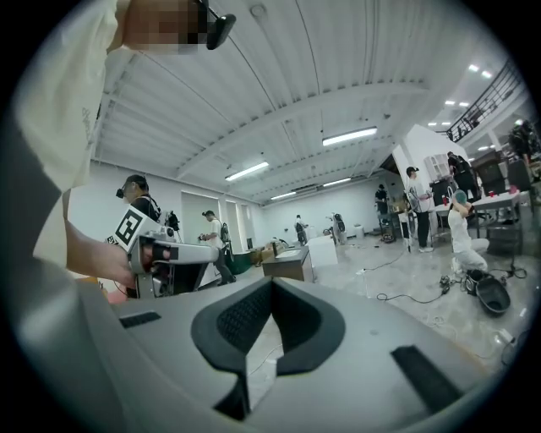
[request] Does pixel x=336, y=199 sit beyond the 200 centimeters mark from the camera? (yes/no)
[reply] Yes.
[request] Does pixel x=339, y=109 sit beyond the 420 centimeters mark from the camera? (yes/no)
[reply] No.
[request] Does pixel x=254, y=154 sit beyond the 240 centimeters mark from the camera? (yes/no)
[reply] Yes.
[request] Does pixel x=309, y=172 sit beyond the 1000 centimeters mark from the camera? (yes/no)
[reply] No.
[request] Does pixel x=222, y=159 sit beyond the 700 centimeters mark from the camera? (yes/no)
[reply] No.
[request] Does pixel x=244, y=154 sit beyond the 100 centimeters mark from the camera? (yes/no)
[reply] Yes.
